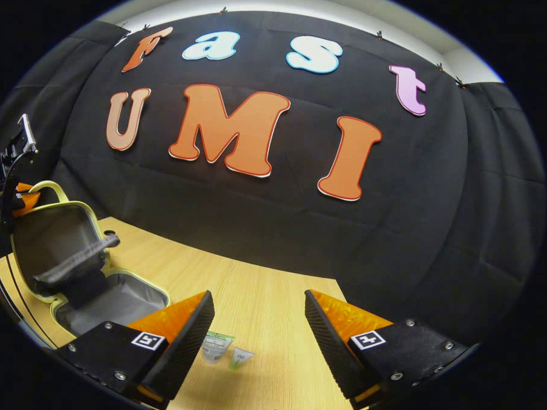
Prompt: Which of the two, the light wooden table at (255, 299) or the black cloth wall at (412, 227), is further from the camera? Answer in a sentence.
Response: That's the black cloth wall.

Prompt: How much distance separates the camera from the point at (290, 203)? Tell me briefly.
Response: Estimated at 608 mm.

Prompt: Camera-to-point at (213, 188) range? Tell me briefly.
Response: 605 mm, roughly.

